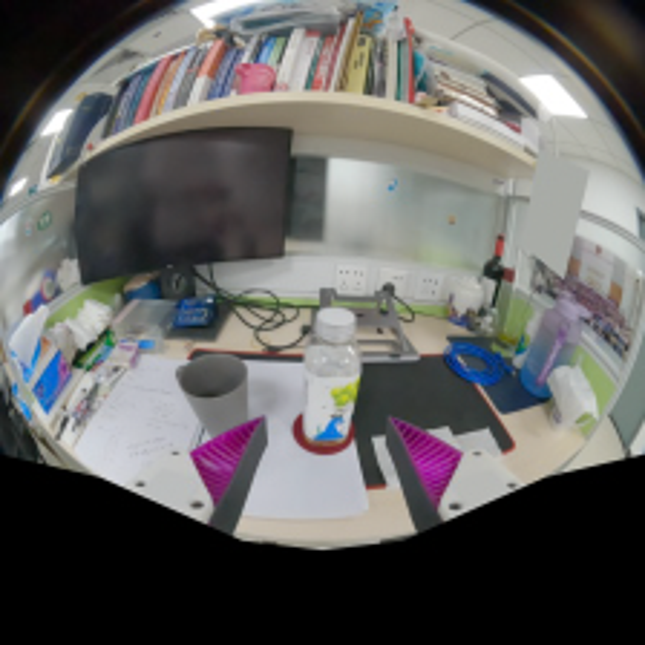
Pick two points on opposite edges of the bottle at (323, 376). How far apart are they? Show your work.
Physical size ≈ 5.3 cm
Edges: (305, 376), (357, 378)
Size in pixels = sqrt((357 - 305)^2 + (378 - 376)^2) = 52 px
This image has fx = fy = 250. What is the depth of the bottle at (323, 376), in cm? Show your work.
Depth = focal length * physical size / size in pixels = 250 * 5.3 / 52 = 25.5 cm
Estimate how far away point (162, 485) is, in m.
0.061
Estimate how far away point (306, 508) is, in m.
0.224
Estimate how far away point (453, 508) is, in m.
0.055
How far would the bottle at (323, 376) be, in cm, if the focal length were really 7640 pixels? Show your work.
Depth = focal length * physical size / size in pixels = 7640 * 5.3 / 52 = 778.7 cm
